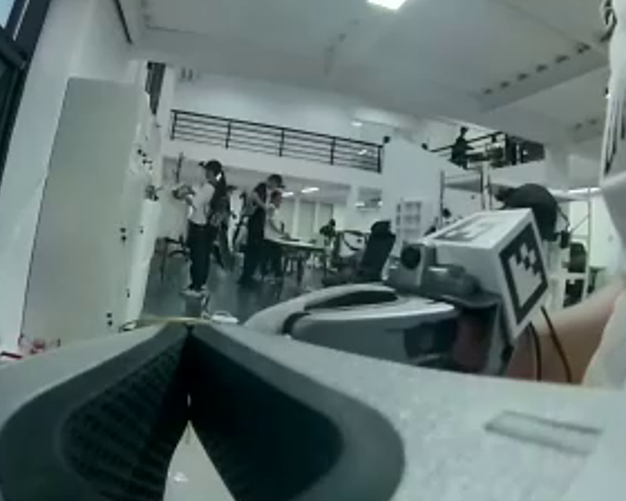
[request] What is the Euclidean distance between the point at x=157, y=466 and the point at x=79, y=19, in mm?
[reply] That's roughly 2159 mm.
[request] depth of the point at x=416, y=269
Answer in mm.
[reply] Maybe 271 mm.
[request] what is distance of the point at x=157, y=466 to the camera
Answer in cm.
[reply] Estimated at 9.6 cm.
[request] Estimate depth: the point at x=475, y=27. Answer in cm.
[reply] Depth: 240.9 cm.
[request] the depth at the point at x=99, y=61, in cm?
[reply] 171.6 cm or so.
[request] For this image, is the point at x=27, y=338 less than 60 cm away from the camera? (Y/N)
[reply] N
